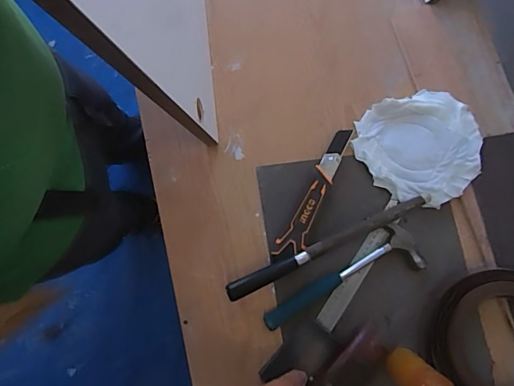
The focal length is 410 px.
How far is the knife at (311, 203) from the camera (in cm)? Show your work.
Opposite edges: (352, 128), (280, 258)
Real size across the view ≈ 22.9 cm
Apparent size = sqrt((352 - 280)^2 + (258 - 128)^2) = 149 px
Distance = focal length * real size / apparent size = 410 * 22.9 / 149 = 63.0 cm
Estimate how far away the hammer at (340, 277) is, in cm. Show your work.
Opposite edges: (262, 318), (420, 254)
Real size across the view ≈ 25.2 cm
Apparent size = sqrt((420 - 262)^2 + (318 - 254)^2) = 170 px
Distance = focal length * real size / apparent size = 410 * 25.2 / 170 = 60.8 cm
